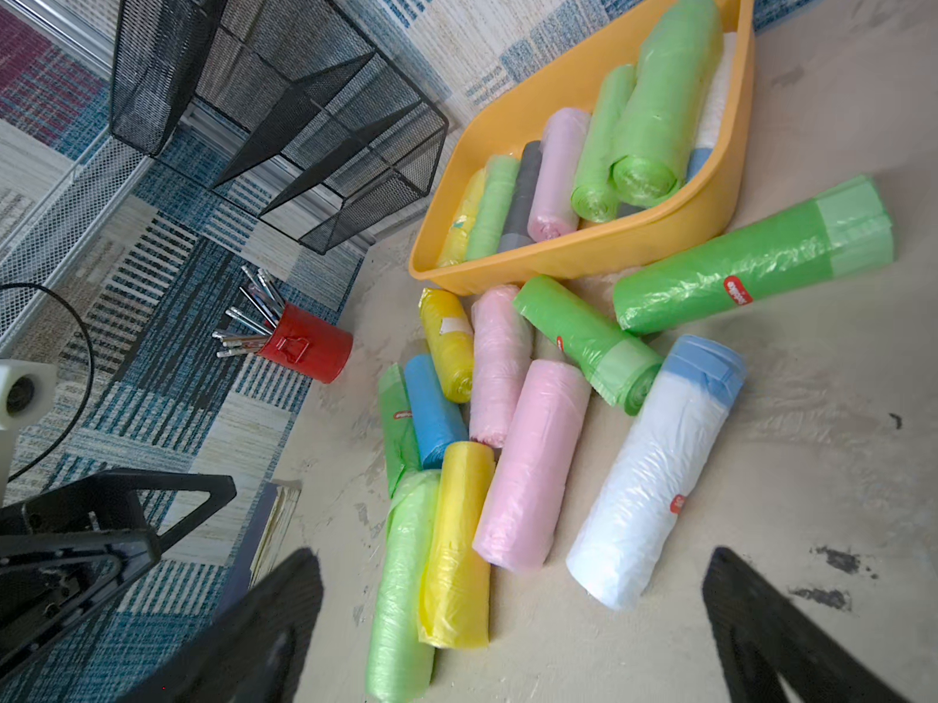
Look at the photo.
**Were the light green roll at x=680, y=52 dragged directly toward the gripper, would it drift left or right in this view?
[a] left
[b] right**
[a] left

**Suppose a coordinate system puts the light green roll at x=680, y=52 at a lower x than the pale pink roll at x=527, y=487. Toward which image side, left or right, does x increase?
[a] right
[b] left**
[b] left

